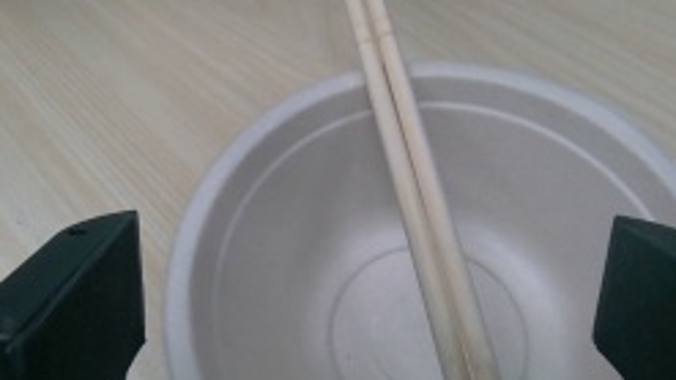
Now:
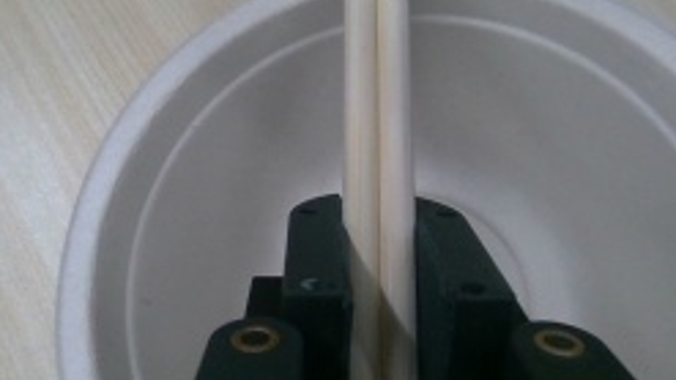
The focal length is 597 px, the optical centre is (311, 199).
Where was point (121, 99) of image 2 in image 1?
[156, 210]
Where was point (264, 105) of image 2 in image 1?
[290, 185]
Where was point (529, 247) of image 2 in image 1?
[512, 273]
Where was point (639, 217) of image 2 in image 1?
[589, 227]
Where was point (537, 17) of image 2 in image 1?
[482, 94]
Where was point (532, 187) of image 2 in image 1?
[503, 225]
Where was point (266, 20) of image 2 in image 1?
[288, 120]
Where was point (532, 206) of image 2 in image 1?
[507, 241]
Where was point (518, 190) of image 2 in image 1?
[493, 230]
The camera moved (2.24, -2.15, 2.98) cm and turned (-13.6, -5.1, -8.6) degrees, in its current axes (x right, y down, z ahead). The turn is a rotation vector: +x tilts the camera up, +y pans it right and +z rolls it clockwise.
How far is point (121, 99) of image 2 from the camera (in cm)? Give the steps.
In image 1: (156, 210)
Lens distortion: small
Corrected for the turn = (156, 210) rotated by (13.6, 5.1, 8.6) degrees = (219, 48)
Shift in x = 219 − 121 = 98 px
Pixels from centre = 219 − 311 = -92 px
Depth = (focal length × move right − pixels from centre × move ahead) ÷ shift = (597 × 2.24 − (-92) × 2.98) ÷ 98 = (1337.28 − (-274.16)) ÷ 98 = 1611.44 ÷ 98 = 16.4 cm
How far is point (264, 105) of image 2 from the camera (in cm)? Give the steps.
In image 1: (290, 185)
Lens distortion: small
Corrected for the turn = (290, 185) rotated by (13.6, 5.1, 8.6) degrees = (357, 41)
Shift in x = 357 − 264 = 93 px
Pixels from centre = 357 − 311 = 46 px
Depth = (focal length × move right − pixels from centre × move ahead) ÷ shift = (597 × 2.24 − 46 × 2.98) ÷ 93 = (1337.28 − 137.08) ÷ 93 = 1200.2 ÷ 93 = 12.9 cm
